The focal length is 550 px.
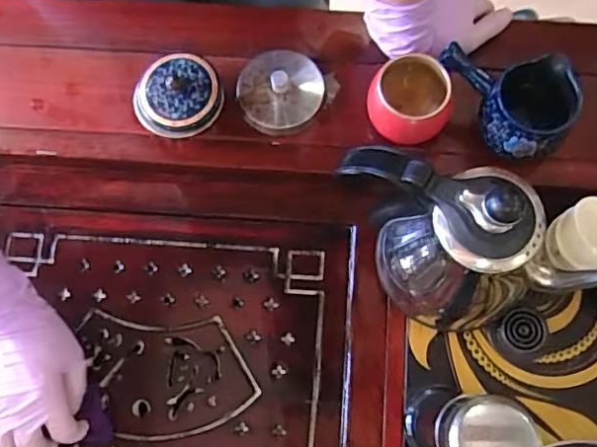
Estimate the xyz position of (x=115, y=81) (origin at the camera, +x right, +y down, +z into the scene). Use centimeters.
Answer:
(-18.0, -13.9, 56.1)

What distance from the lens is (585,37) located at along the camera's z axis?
536 millimetres

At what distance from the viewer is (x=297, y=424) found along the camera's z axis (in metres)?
0.489

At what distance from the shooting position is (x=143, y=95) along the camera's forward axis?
509 mm

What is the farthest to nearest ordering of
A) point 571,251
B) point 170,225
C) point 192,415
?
point 170,225
point 192,415
point 571,251

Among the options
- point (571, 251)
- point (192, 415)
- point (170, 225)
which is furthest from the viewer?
point (170, 225)

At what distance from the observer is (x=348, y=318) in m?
0.509

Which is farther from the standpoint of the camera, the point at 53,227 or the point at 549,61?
the point at 53,227

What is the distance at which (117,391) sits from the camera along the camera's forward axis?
1.659ft

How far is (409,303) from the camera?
0.472 meters

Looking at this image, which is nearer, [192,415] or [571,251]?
[571,251]

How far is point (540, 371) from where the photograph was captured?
49.2cm

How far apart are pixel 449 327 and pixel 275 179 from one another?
0.706 feet

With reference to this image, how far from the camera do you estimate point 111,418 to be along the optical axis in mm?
497

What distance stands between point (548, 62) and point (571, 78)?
0.026 m

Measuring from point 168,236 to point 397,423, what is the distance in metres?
0.277

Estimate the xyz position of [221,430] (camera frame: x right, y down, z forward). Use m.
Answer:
(-0.068, 0.187, 0.491)

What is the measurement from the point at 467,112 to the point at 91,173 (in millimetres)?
375

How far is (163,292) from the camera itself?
530mm

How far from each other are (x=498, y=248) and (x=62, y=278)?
0.398 meters

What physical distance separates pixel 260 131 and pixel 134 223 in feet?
0.500

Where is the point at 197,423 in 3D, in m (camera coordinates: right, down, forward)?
(-0.090, 0.181, 0.494)
